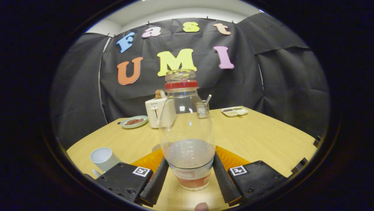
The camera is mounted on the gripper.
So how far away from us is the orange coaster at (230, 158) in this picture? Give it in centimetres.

about 9.4 centimetres

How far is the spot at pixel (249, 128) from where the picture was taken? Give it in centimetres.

about 32.8 centimetres

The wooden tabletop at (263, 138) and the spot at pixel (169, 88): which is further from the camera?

the wooden tabletop at (263, 138)

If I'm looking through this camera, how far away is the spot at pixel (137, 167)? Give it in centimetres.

about 6.9 centimetres

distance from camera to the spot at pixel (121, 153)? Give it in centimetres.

about 24.7 centimetres

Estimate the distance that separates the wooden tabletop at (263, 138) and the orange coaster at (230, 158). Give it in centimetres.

about 26.2 centimetres

